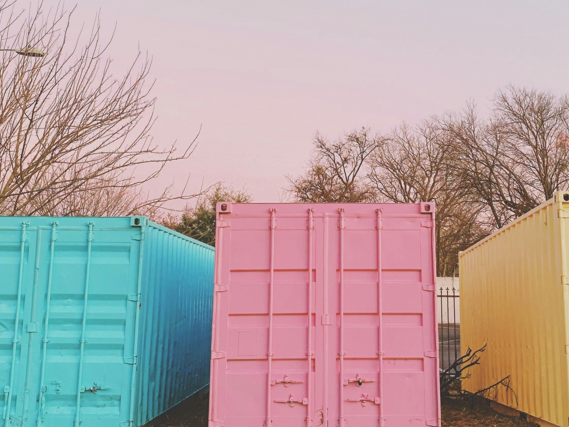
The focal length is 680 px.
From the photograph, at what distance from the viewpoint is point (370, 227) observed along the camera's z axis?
8.58m

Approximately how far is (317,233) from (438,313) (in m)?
18.0

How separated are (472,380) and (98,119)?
850cm

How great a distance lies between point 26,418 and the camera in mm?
8915

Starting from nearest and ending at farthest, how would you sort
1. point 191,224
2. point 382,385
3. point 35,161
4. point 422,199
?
point 382,385
point 35,161
point 191,224
point 422,199

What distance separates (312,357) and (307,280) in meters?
0.94

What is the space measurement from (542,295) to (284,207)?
352 centimetres

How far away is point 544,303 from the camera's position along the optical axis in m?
8.53

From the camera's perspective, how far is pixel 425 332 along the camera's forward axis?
830 cm

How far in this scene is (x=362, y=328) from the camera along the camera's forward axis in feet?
27.5

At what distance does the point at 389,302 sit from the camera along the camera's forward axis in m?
8.40

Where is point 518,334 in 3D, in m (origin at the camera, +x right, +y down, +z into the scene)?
(3.44, 1.79, 9.80)

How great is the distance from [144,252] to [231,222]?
131 centimetres

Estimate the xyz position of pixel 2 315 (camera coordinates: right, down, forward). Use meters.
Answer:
(-3.57, 1.29, 9.15)

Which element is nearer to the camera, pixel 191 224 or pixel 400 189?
pixel 191 224

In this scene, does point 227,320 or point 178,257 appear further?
point 178,257

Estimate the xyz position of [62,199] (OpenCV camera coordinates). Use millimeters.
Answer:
(-4145, -269, 13258)

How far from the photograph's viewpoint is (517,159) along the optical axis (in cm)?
3606

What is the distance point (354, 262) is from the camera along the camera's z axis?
853cm

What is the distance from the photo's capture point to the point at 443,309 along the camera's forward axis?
89.9 ft

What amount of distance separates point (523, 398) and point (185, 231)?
23642 millimetres

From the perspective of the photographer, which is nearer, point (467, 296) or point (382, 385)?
point (382, 385)

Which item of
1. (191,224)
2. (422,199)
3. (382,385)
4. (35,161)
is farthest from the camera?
(422,199)
